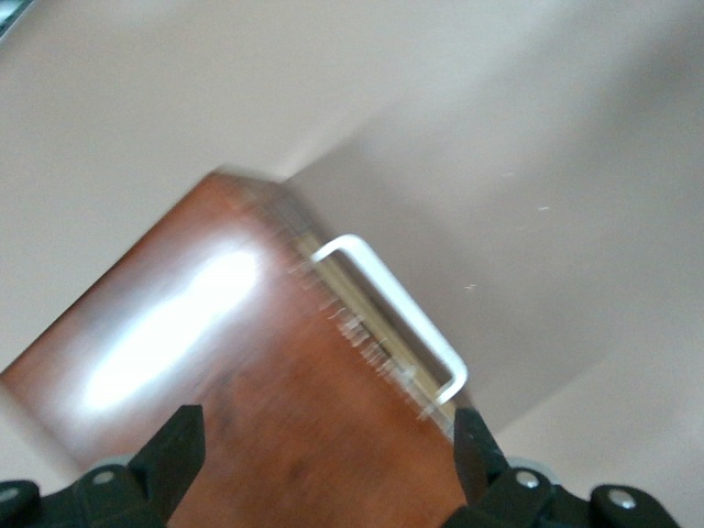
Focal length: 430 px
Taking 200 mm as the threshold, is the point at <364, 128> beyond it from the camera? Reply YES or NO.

YES

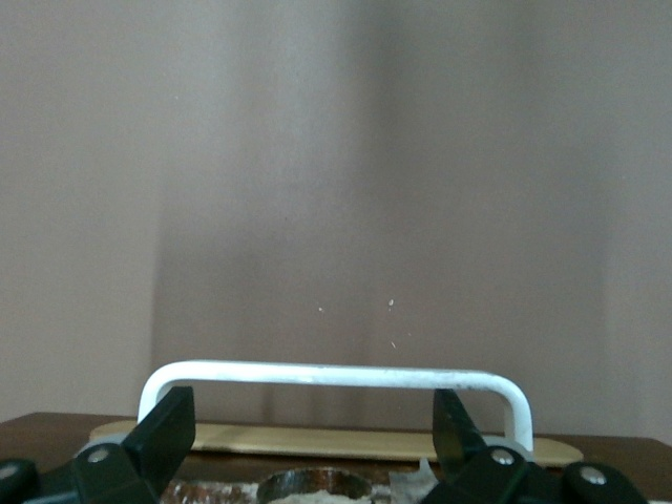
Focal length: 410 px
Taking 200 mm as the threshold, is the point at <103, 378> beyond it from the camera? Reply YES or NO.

YES

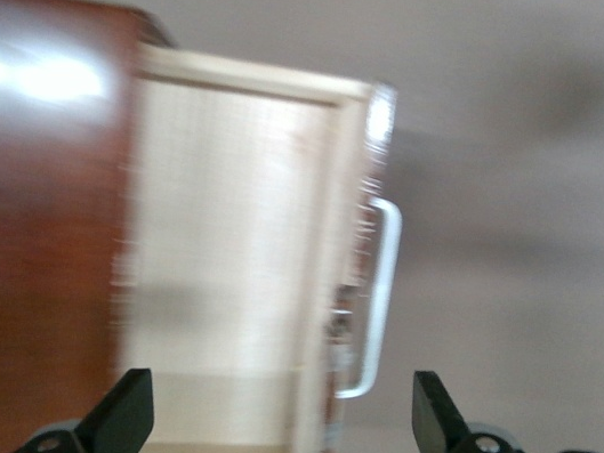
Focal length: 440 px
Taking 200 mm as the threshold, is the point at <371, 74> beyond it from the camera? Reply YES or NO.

YES

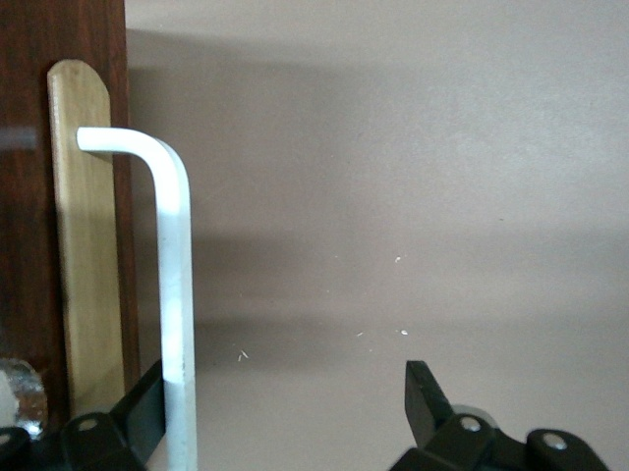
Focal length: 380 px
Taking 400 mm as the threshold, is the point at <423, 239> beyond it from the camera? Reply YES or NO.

NO

